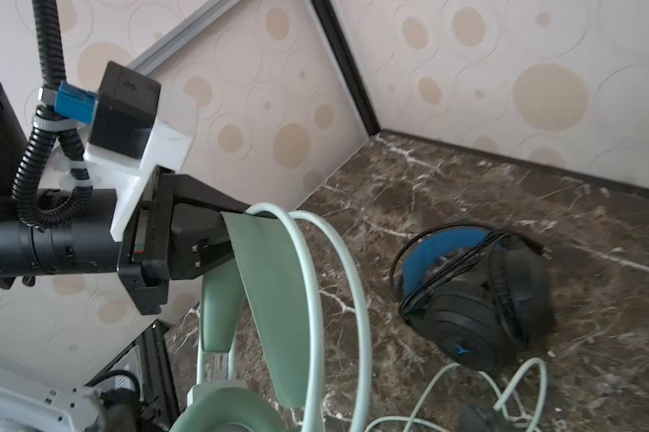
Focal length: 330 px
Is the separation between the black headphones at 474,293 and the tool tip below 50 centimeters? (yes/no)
Yes
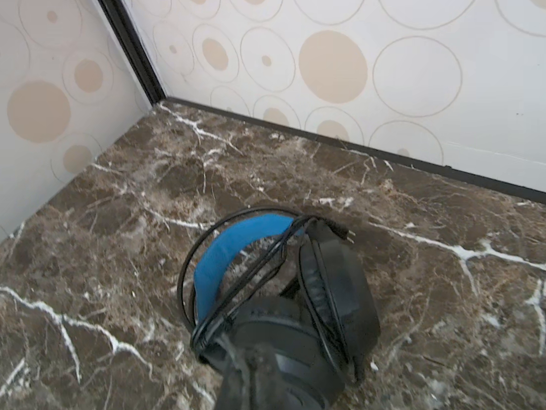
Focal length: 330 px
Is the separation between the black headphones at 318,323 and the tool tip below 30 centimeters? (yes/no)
Yes
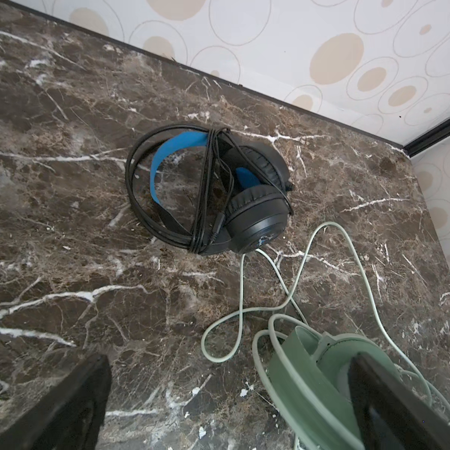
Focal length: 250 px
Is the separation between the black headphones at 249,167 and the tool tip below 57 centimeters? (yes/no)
Yes
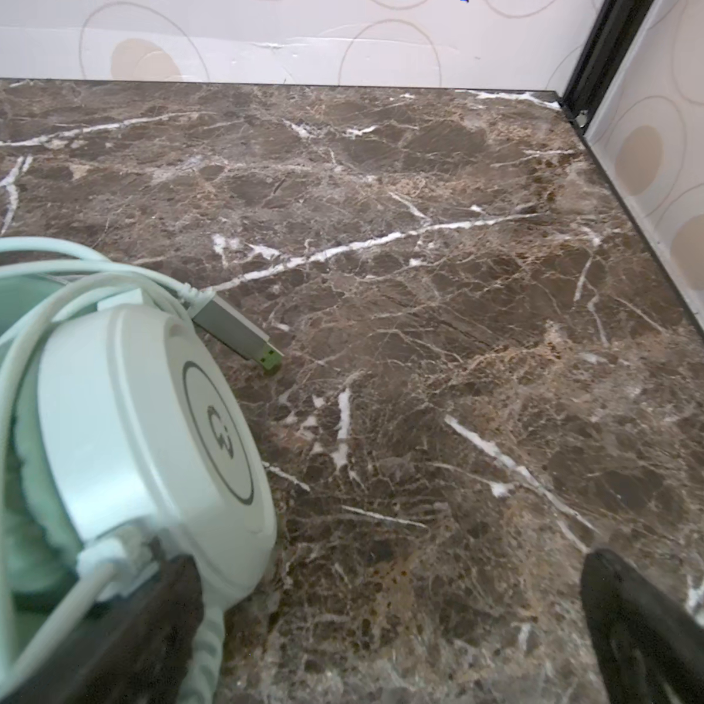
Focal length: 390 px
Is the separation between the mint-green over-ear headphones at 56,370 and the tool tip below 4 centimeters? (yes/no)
No
